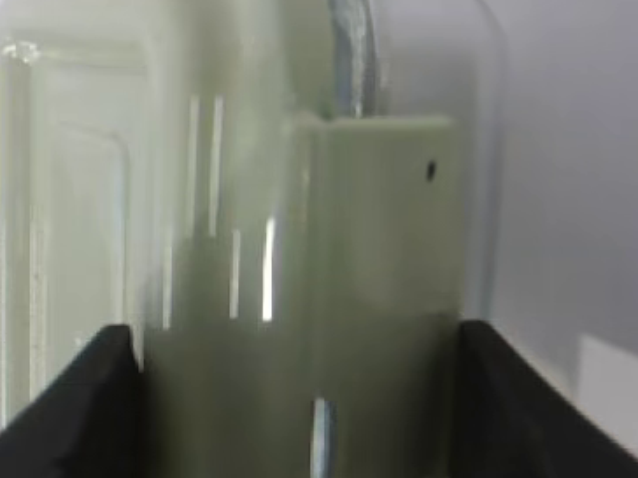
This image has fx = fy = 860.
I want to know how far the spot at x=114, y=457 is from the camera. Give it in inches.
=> Around 3.9 inches.
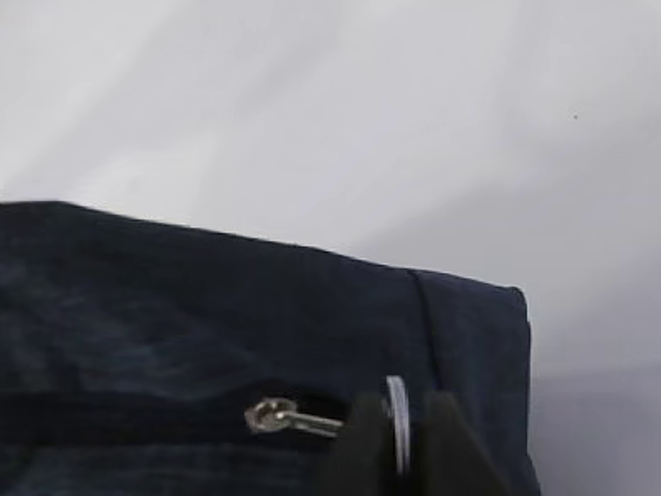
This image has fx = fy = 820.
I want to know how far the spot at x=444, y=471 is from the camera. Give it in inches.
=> Around 3.6 inches.
